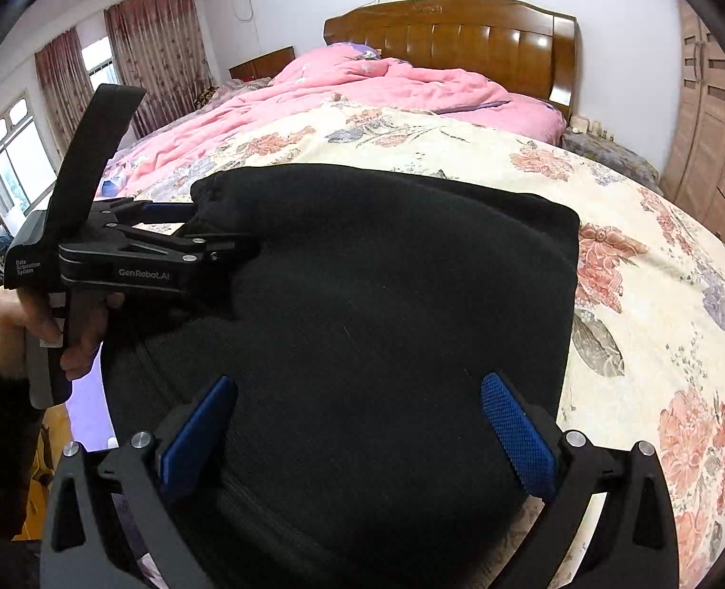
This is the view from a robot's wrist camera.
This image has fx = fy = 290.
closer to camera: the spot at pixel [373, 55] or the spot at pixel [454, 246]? the spot at pixel [454, 246]
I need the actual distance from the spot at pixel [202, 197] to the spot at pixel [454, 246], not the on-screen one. 20.2 cm
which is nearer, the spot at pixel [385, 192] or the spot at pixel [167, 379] the spot at pixel [167, 379]
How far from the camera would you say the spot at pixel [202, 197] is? 21.2 cm
